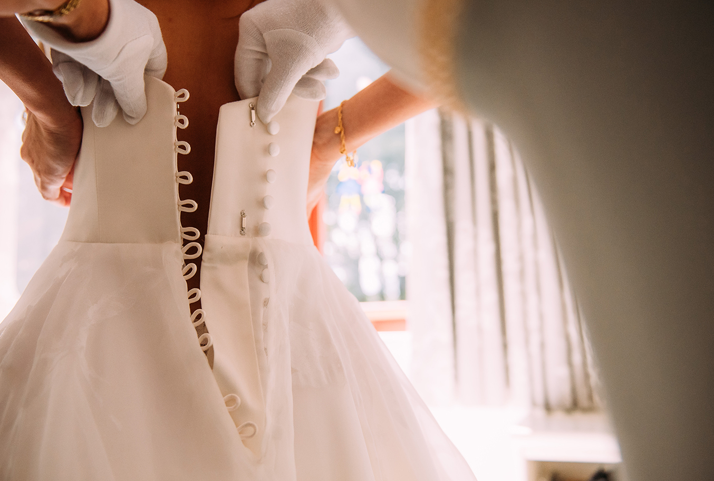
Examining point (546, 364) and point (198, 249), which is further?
point (546, 364)

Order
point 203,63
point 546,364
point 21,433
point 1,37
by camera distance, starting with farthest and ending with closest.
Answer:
point 546,364
point 203,63
point 1,37
point 21,433

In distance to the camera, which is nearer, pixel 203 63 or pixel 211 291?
pixel 211 291

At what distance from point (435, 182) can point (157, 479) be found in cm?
165

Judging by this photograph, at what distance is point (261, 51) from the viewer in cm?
53

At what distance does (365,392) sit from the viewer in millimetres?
510

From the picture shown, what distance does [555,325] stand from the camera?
5.54ft

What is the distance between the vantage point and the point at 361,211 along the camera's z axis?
212 cm

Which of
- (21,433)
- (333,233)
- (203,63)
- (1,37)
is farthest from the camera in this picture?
(333,233)

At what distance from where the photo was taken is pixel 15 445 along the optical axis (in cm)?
35

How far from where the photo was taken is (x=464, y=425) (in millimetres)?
1652

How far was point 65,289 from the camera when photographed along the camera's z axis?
448 millimetres

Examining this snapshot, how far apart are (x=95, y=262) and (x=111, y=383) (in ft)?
0.45

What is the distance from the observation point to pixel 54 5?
316 millimetres

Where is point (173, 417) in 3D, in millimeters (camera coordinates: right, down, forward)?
(-166, 160, 397)

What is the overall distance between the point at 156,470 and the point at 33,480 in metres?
0.09

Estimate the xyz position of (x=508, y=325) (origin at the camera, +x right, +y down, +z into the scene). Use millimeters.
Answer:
(588, 331, 1748)

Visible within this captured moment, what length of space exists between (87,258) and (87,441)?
20 centimetres

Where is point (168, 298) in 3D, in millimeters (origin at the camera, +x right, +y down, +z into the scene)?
(-192, 59, 445)

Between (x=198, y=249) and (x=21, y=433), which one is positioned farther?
(x=198, y=249)

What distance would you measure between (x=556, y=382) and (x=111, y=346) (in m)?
1.64

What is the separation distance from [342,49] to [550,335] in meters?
1.58

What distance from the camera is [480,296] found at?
1780 mm
